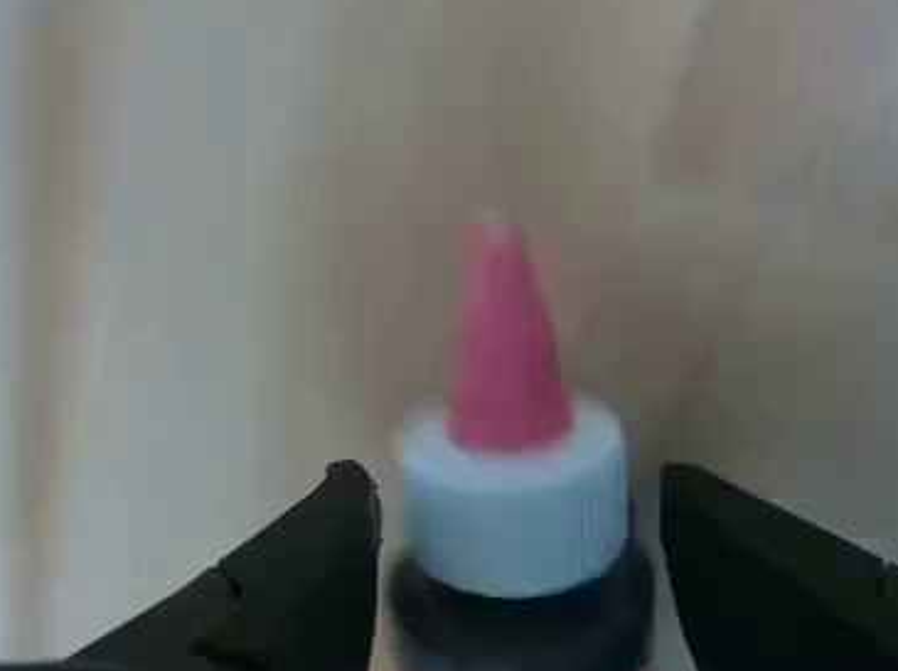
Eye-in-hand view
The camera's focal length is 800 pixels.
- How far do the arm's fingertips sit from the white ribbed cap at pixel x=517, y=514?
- 0.015 m
